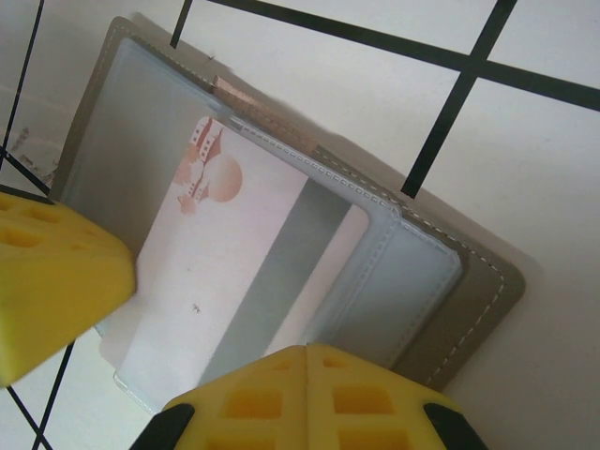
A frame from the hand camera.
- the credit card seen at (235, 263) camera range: 103 millimetres
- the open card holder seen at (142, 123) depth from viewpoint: 125 millimetres
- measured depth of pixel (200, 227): 109 millimetres
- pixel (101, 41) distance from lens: 152 millimetres
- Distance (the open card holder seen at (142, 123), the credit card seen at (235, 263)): 61 millimetres
